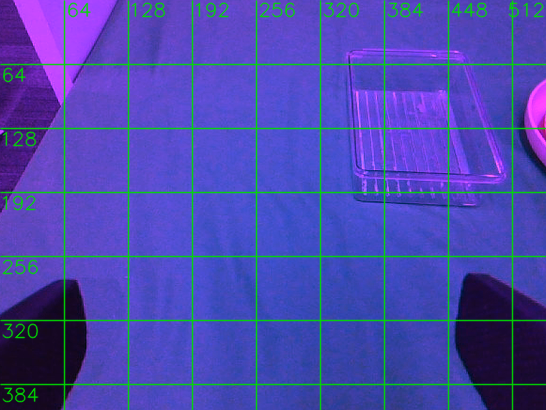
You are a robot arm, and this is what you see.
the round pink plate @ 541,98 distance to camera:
0.52 m
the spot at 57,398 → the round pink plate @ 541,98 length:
0.56 m
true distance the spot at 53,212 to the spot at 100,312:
0.12 m
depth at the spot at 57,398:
0.11 m
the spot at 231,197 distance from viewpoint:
0.46 m
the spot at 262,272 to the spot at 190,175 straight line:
0.14 m
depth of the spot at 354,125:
0.49 m
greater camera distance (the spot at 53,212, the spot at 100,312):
the spot at 53,212
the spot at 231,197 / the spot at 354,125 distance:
0.15 m
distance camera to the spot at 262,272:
0.41 m
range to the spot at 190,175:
0.48 m
